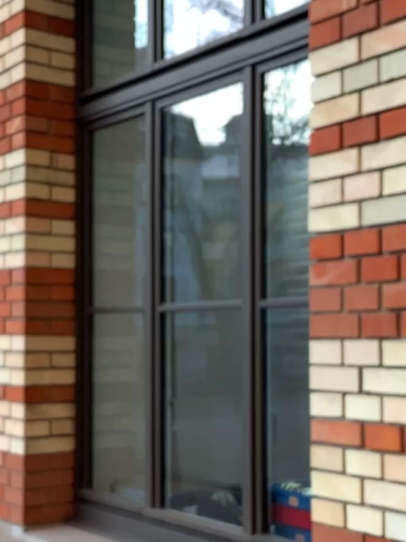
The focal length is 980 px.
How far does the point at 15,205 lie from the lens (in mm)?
4213

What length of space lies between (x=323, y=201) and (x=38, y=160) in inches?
72.7

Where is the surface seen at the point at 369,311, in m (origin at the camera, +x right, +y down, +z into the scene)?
(0.42, 0.10, 2.48)

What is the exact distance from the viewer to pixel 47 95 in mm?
4146

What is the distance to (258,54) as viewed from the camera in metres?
3.26

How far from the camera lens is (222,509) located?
346 centimetres

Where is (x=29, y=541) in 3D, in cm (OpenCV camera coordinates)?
(-69, 108, 384)

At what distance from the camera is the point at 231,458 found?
3343mm

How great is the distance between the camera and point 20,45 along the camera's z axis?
420 centimetres

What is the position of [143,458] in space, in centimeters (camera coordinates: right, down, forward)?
(-26, 84, 433)

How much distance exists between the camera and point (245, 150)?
10.7 ft

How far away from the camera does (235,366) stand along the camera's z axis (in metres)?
3.26

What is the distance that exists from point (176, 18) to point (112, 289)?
119 centimetres

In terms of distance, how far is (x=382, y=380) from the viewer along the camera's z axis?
7.97ft
